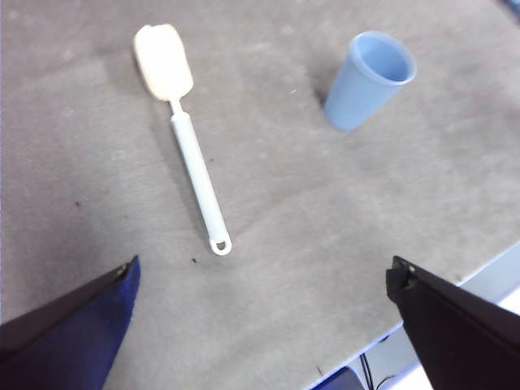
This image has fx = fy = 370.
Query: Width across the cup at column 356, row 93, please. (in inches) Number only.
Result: 2.7
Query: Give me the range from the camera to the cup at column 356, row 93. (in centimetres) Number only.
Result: 43.6
